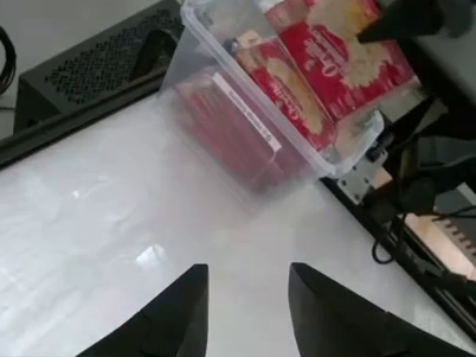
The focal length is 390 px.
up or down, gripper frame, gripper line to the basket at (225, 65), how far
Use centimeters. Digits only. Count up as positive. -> 6.8
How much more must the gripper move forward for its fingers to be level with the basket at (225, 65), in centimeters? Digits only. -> 32.8
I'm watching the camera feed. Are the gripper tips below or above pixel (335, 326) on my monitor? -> above
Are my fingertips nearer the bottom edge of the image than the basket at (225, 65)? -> yes
